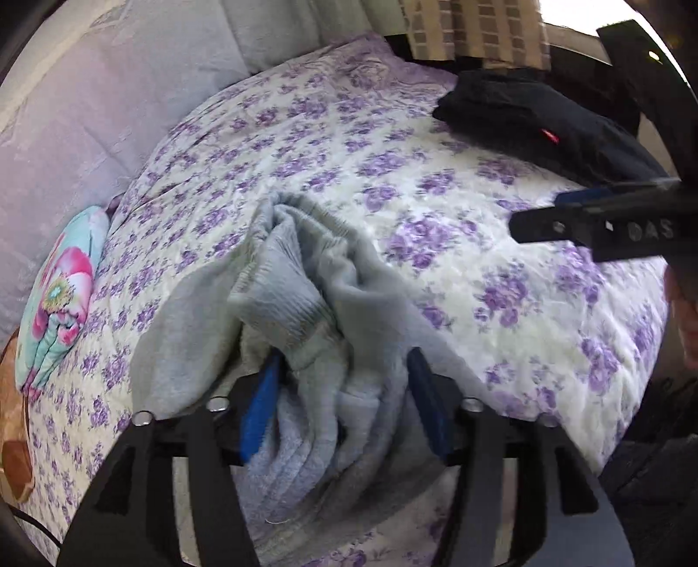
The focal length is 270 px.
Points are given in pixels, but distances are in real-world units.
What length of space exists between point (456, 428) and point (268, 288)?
88mm

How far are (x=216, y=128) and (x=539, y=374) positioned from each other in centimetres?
74.8

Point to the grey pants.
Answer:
[301, 279]

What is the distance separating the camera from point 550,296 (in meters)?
0.171

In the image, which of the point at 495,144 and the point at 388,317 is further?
the point at 495,144

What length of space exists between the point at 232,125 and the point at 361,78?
14.21 inches

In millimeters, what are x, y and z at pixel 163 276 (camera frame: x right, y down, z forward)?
(-276, -17, 342)

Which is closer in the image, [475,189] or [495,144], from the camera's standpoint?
[475,189]

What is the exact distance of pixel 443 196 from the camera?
0.273 m

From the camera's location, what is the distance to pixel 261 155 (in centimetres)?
49.7

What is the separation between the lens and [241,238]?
1.068 feet

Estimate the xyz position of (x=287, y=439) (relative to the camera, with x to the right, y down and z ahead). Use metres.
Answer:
(-0.025, 0.067, 0.103)

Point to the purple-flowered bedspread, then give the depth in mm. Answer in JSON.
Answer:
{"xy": [436, 175], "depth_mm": 298}

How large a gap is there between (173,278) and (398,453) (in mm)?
359

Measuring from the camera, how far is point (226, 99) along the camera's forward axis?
53.5 cm

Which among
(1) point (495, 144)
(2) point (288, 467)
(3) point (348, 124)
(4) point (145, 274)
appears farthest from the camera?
(3) point (348, 124)

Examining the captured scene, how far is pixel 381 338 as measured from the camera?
117 mm

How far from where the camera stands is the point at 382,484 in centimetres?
11.7

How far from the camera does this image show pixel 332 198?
1.083 feet
